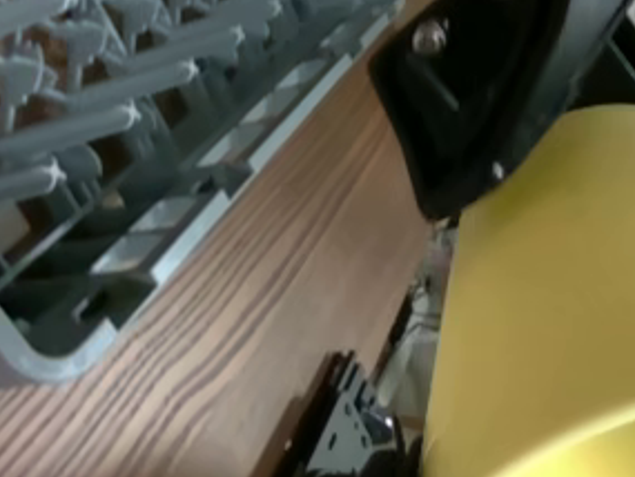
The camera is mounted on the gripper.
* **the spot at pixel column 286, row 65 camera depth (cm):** 51.2
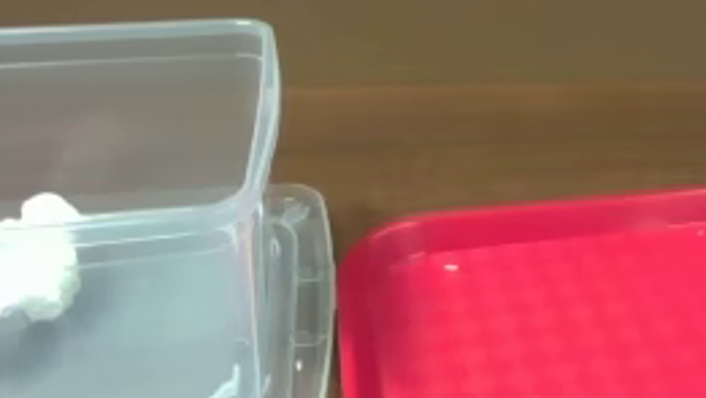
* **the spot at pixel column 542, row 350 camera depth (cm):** 36.3
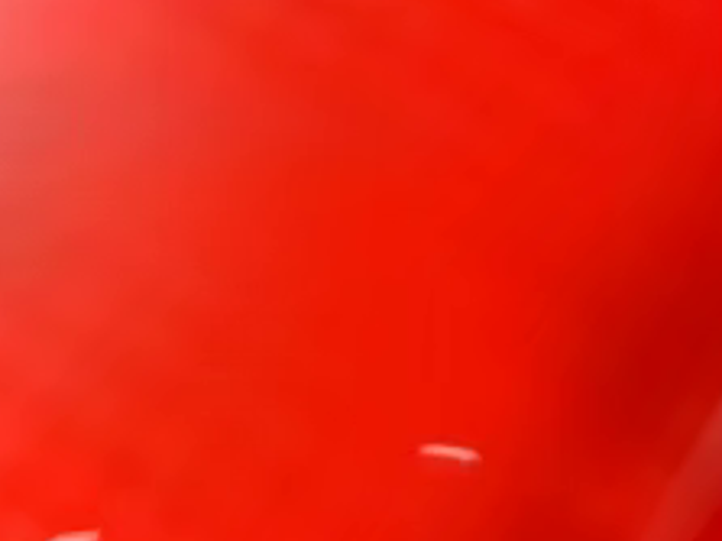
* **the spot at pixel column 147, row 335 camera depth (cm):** 23.6
